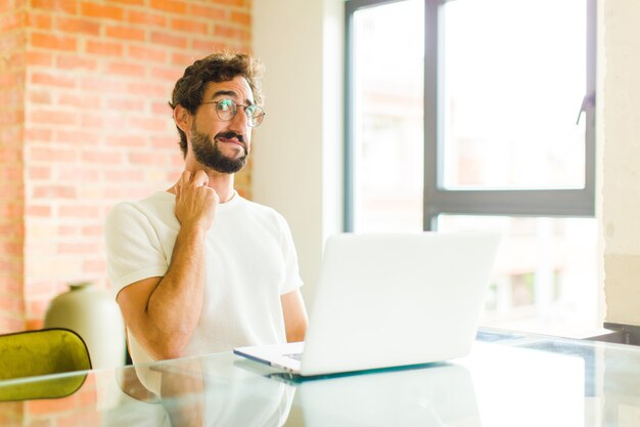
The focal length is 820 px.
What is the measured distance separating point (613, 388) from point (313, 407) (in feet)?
1.60

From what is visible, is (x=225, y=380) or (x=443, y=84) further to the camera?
(x=443, y=84)

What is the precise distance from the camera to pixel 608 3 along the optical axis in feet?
7.66

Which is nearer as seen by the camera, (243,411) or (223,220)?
(243,411)

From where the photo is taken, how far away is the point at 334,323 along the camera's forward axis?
1366 millimetres

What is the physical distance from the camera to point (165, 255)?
2.09m

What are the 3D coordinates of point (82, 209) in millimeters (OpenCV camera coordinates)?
(-994, -17, 3434)

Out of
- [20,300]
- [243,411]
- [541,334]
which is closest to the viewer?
[243,411]

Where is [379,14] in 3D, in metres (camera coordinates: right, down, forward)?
(0.28, -0.92, 3.81)

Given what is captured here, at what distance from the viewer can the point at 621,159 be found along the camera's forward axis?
2.34 metres

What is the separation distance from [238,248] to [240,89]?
1.52 feet

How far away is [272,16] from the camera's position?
12.9ft

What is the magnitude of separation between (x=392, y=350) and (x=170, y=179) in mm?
2481

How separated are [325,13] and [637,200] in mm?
1859

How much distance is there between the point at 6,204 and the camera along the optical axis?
3373mm

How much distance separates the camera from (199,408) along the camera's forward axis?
3.67 ft

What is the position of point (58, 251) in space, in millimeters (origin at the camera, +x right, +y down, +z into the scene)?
(-1071, 155, 3365)

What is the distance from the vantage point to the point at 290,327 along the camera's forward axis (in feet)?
7.63

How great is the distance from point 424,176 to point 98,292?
4.65ft

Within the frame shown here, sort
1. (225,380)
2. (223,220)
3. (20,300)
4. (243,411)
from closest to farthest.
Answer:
(243,411)
(225,380)
(223,220)
(20,300)

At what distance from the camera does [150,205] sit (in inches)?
84.8

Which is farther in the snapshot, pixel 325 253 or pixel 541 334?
pixel 541 334

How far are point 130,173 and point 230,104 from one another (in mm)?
1438
